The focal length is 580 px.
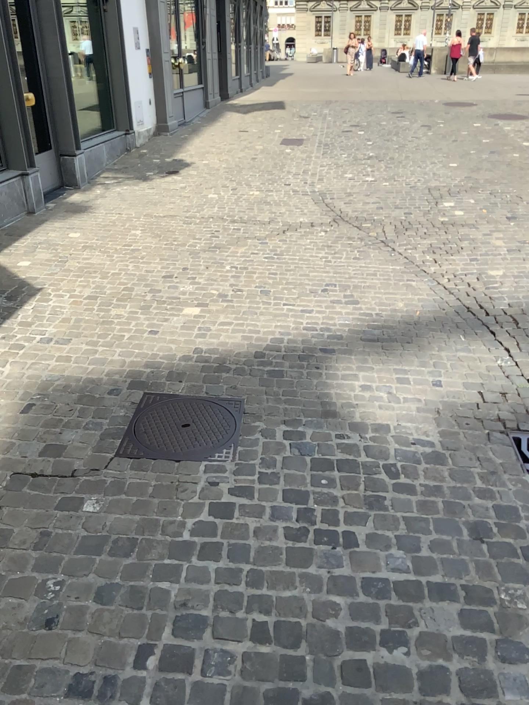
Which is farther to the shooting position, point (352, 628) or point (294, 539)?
point (294, 539)

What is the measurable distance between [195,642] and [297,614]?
0.32 metres

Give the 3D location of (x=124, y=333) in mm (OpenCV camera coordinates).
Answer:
(-839, -70, 3510)

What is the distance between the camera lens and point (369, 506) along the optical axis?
2223mm

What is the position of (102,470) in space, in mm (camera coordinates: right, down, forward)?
(-657, 514, 2375)

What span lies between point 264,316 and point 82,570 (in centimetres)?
219

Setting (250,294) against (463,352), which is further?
(250,294)

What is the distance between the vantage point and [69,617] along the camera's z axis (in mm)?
1750

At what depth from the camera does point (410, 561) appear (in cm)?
197

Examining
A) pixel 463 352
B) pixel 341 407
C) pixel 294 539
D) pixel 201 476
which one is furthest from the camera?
pixel 463 352

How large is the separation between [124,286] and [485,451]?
8.88 feet

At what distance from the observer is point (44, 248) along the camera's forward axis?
493cm

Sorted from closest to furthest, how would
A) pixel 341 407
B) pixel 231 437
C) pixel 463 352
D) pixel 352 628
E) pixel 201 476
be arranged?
1. pixel 352 628
2. pixel 201 476
3. pixel 231 437
4. pixel 341 407
5. pixel 463 352

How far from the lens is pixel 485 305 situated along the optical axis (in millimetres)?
4070

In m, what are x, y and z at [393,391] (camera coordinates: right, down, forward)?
(0.67, 0.24, 3.00)

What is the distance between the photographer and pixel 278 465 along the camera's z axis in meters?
2.44

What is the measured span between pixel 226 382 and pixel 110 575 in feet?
4.28

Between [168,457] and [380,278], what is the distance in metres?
2.59

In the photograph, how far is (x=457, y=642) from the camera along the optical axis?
171 centimetres

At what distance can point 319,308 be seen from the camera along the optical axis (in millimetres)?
3945

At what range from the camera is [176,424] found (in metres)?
2.69

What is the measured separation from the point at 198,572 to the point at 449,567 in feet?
2.74

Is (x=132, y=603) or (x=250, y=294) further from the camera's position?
(x=250, y=294)
